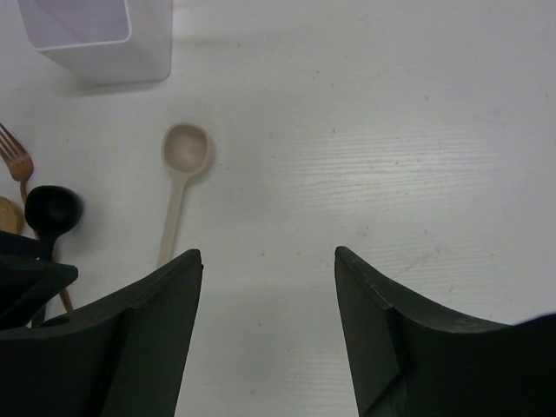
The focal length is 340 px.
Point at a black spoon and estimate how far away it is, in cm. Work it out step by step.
Pixel: (53, 208)
Edges: (26, 202), (68, 231)
Span in the image = √((68 − 26)² + (231 − 202)²) = 51 px
Physical span ≈ 4.5 cm
Depth = focal length × physical span / span in the image = 340 × 4.5 / 51 = 30.0 cm
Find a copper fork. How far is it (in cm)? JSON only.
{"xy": [18, 160], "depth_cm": 35.1}
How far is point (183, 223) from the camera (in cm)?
32.7
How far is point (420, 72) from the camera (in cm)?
31.0
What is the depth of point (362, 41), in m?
0.32
